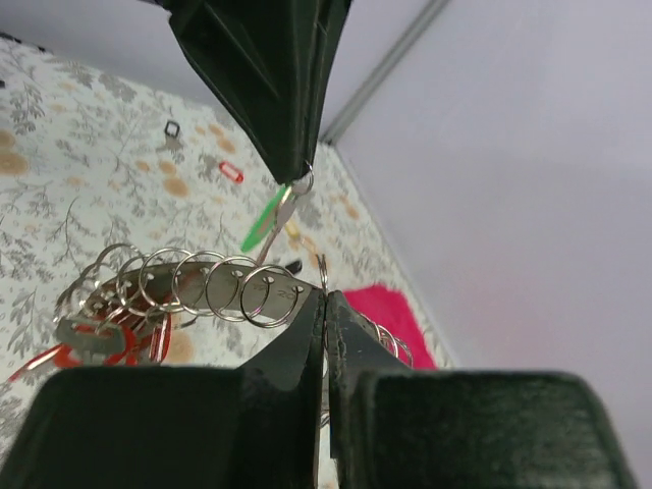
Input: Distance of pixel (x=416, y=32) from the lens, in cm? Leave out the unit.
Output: 88.6
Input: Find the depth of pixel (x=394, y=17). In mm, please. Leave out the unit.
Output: 858
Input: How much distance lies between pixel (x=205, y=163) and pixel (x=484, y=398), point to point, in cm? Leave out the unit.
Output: 70.0
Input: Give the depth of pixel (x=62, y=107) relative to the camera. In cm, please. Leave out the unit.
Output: 55.6
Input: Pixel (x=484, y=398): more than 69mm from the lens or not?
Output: no
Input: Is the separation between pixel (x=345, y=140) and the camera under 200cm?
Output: yes
